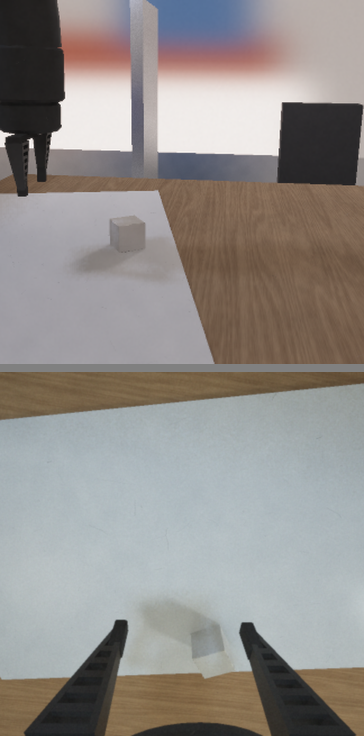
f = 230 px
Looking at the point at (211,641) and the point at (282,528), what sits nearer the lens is the point at (282,528).
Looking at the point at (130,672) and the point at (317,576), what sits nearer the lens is the point at (317,576).
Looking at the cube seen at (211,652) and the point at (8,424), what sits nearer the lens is the point at (8,424).
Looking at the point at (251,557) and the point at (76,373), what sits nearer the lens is the point at (76,373).
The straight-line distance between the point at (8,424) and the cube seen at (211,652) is 24.3 cm.
